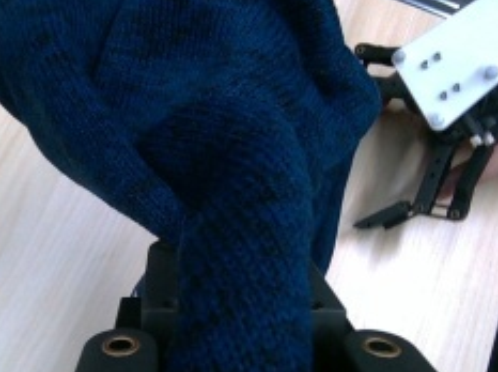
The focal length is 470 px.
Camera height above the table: 34.2 centimeters
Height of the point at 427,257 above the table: 0.0 centimeters
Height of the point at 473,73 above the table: 13.1 centimeters
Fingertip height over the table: 23.1 centimeters
